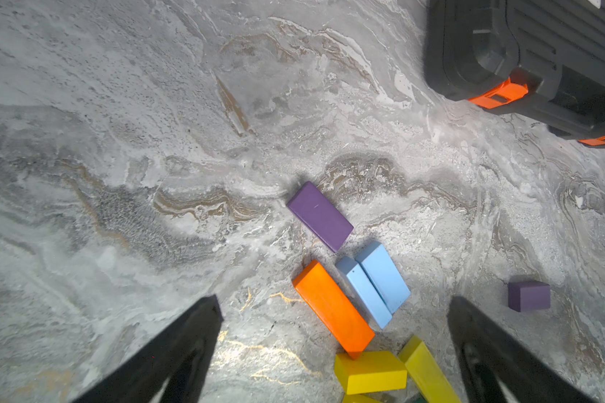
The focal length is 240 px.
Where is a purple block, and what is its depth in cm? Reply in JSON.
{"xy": [308, 205], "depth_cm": 21.4}
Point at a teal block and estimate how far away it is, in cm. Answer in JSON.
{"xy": [373, 259], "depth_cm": 23.2}
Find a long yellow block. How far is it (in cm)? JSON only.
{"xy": [373, 373], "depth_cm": 21.0}
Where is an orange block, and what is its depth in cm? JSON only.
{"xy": [316, 286], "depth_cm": 21.1}
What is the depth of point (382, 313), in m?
0.217
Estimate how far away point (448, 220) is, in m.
0.289
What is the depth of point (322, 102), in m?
0.242
